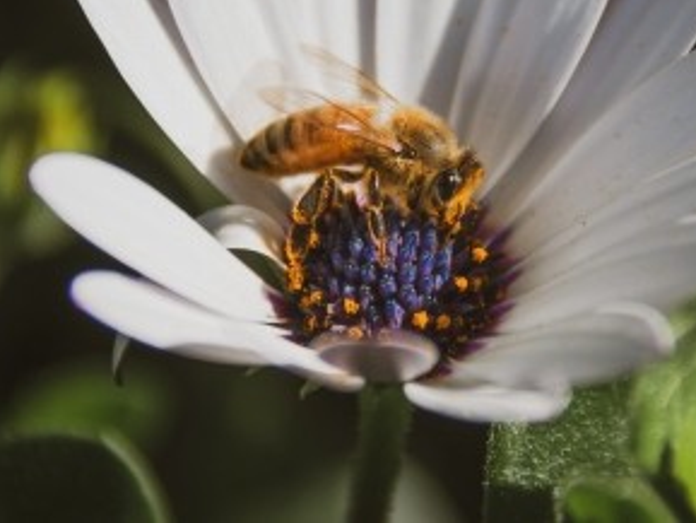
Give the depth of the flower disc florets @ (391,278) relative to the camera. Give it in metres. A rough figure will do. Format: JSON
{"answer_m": 0.19}

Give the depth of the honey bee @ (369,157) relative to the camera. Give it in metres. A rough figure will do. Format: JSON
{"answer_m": 0.18}

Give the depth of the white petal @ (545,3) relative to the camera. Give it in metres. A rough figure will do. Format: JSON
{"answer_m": 0.18}

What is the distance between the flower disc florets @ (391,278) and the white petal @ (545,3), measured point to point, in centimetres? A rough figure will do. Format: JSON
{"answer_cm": 2}

